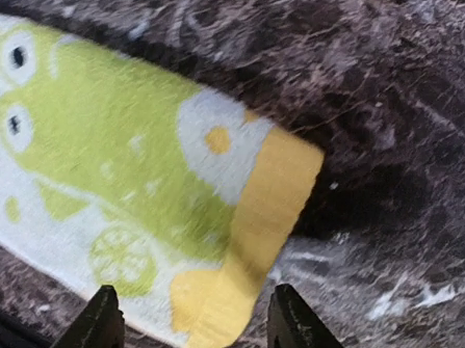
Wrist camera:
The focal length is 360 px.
From this vantage point, how far off is the towel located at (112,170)?
Answer: The towel sits about 5.5 inches away.
How far do I need to slide sideways to line up with the towel?
Answer: It comes to 1.3 inches to the left.
